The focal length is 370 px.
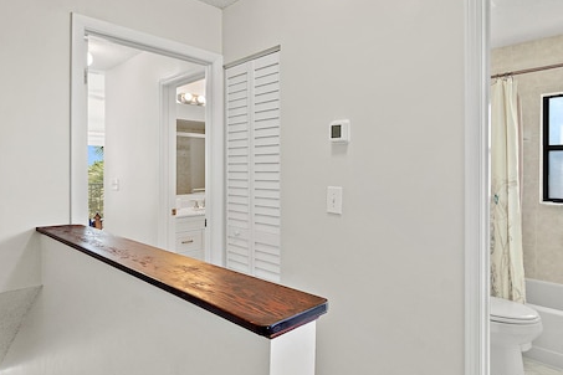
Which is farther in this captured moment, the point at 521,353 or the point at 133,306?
the point at 521,353

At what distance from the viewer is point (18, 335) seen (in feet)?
7.62

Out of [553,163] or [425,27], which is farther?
[553,163]

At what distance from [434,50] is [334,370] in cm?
157

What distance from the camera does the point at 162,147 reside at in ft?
11.2

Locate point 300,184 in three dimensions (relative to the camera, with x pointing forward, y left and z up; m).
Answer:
(2.02, -0.11, 0.02)

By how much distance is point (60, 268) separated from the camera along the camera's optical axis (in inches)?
69.3

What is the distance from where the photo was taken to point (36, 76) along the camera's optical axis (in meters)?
1.94

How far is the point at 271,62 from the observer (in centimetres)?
219

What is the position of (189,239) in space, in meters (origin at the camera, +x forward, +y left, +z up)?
(4.04, 0.94, -0.53)

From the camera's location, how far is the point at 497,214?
2730 mm

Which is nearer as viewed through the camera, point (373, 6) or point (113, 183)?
point (373, 6)

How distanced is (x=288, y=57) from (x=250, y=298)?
62.1 inches

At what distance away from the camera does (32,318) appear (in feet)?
6.96

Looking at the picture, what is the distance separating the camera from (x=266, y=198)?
2265mm

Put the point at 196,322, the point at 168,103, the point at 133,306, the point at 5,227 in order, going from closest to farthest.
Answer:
the point at 196,322 < the point at 133,306 < the point at 5,227 < the point at 168,103

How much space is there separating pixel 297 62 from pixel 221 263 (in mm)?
1454

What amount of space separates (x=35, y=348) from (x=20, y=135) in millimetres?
1082

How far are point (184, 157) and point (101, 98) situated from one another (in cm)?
207

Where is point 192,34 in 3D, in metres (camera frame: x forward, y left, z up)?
(2.45, 0.57, 1.01)

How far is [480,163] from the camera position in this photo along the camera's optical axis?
1280 millimetres

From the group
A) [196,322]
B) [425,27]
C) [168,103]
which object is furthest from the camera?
[168,103]

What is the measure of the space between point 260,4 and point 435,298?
192 cm
